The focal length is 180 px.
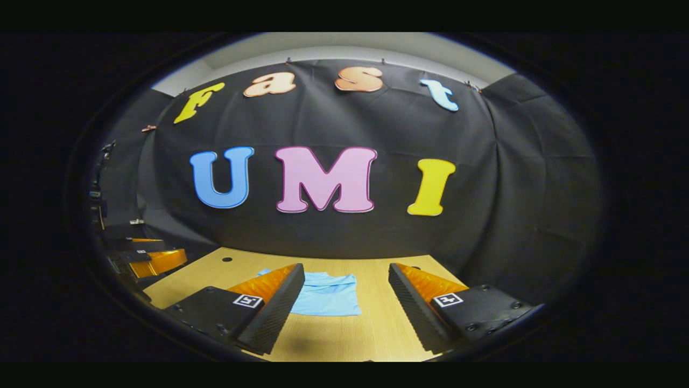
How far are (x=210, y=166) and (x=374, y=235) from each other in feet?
2.664

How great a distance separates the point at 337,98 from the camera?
583 mm

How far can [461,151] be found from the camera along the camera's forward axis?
0.646 m

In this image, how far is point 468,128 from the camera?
2.037ft

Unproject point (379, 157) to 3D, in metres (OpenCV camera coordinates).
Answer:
(0.131, -0.179, 0.642)

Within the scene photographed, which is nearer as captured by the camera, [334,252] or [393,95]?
[393,95]

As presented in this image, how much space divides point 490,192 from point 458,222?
0.897 ft

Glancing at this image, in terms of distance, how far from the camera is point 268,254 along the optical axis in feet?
2.489

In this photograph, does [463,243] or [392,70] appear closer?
[392,70]

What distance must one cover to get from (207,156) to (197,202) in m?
0.246

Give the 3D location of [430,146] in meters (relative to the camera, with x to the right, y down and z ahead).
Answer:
(0.363, -0.248, 0.637)

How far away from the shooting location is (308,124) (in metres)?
0.602

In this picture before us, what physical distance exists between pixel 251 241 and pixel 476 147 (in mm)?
1204

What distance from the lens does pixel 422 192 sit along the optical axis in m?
0.678

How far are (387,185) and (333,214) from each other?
25.9 centimetres

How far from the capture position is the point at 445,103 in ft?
1.952

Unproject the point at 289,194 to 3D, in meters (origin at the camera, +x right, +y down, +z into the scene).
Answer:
(-0.219, -0.018, 0.643)

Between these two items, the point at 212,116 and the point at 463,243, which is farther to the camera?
the point at 463,243

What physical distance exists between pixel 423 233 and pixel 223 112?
1.152 metres

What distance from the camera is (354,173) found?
0.644 m

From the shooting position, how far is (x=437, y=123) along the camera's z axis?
0.614 m
